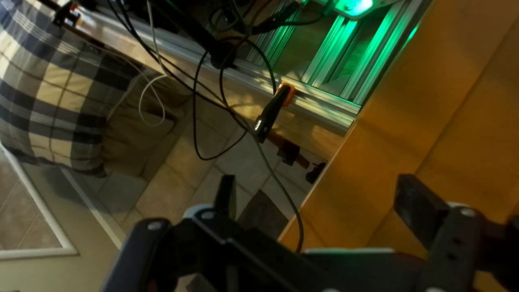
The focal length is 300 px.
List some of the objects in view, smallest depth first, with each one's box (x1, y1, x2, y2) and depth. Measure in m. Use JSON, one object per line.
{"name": "black orange clamp", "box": [253, 82, 310, 169], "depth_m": 0.545}
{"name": "black orange clamp", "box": [39, 0, 79, 27], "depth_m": 0.882}
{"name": "plaid cushion", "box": [0, 0, 138, 176], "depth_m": 1.122}
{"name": "dark gray mat", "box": [186, 190, 288, 292], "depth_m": 1.234}

